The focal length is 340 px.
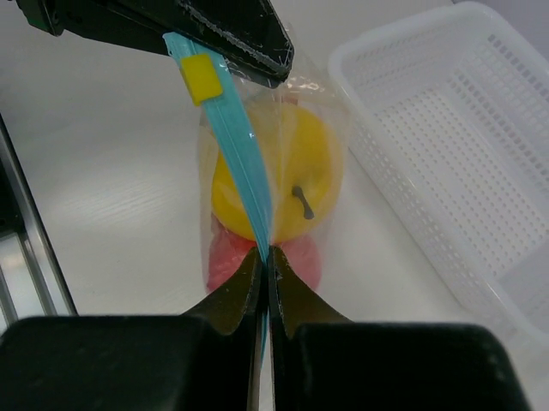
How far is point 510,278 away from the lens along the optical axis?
39.9 cm

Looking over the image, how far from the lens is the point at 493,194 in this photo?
0.44 meters

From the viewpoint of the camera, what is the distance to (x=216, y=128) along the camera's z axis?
11.5 cm

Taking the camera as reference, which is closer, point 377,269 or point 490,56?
point 377,269

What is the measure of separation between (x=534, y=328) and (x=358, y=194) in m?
0.21

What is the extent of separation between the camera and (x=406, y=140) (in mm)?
447

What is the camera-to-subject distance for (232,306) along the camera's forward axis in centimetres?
8.3

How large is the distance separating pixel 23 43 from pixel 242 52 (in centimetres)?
44.3

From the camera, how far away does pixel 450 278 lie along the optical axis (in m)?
0.36

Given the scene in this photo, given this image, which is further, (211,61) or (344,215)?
(344,215)

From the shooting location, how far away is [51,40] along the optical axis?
0.41m

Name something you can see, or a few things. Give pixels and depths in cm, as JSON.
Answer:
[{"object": "tray", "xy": [480, 128], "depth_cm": 46.9}]

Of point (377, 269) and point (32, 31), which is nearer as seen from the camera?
point (377, 269)

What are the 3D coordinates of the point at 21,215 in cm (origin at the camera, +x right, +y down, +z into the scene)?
(-25.4, 0.7, 33.4)

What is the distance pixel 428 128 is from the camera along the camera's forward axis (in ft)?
1.52

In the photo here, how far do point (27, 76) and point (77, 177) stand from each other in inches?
5.87

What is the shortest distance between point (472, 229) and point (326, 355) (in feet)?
1.49

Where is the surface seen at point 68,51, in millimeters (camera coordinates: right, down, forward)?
(-256, -195, 412)
